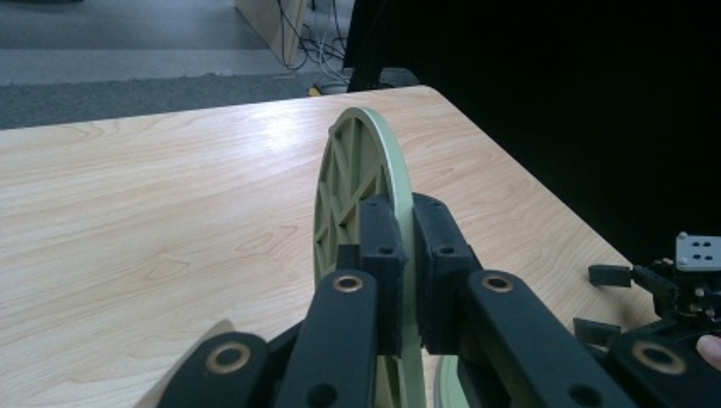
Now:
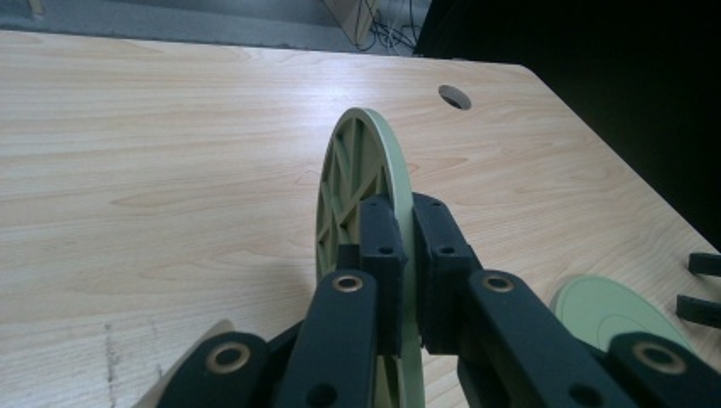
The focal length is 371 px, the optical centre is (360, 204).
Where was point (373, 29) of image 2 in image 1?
[303, 46]
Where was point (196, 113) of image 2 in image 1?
[26, 215]
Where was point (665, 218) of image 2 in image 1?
[569, 228]
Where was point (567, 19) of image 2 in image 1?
[479, 25]
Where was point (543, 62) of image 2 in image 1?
[464, 67]
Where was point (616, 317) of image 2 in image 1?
hidden
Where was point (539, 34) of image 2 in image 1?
[457, 41]
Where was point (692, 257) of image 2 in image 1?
[591, 270]
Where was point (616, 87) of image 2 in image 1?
[531, 87]
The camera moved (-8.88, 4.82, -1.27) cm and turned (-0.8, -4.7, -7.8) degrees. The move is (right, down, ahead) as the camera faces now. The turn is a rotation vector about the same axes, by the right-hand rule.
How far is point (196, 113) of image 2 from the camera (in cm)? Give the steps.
Match in image 1: (26, 215)
Lens distortion: small
With the camera's turn undone = (26, 215) rotated by (0.8, 4.7, 7.8) degrees = (79, 169)
Parallax in x = 79 - 196 = -117 px
Pixels from centre = 79 - 360 = -281 px
Depth = (focal length * move right - pixels from centre * move ahead) / parallax = (371 * (-8.88) - (-281) * (-1.27)) / (-117) = (-3294.48 - 356.87) / (-117) = -3651.35 / (-117) = 31.2 cm
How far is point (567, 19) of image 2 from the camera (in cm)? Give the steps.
Match in image 1: (479, 25)
Lens distortion: small
With the camera's turn undone = (479, 25) rotated by (0.8, 4.7, 7.8) degrees = (539, 33)
Parallax in x = 539 - 567 = -28 px
Pixels from centre = 539 - 360 = 179 px
Depth = (focal length * move right - pixels from centre * move ahead) / parallax = (371 * (-8.88) - 179 * (-1.27)) / (-28) = (-3294.48 - (-227.33)) / (-28) = -3067.15 / (-28) = 109.5 cm
